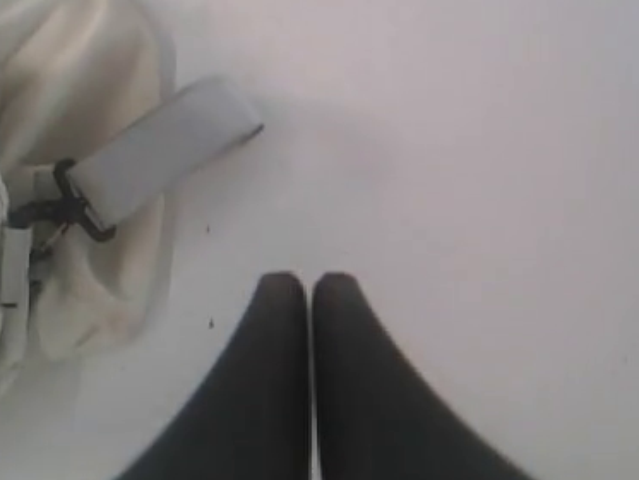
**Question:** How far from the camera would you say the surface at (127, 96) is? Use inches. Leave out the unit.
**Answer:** 20.3

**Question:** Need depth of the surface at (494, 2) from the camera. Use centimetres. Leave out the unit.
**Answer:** 61.2

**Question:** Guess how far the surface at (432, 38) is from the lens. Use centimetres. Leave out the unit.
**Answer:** 59.7

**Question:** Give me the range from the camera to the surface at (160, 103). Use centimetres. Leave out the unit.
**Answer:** 49.9

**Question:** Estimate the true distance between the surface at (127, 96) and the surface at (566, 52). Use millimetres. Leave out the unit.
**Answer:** 311

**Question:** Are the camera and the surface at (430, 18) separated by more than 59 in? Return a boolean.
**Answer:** False

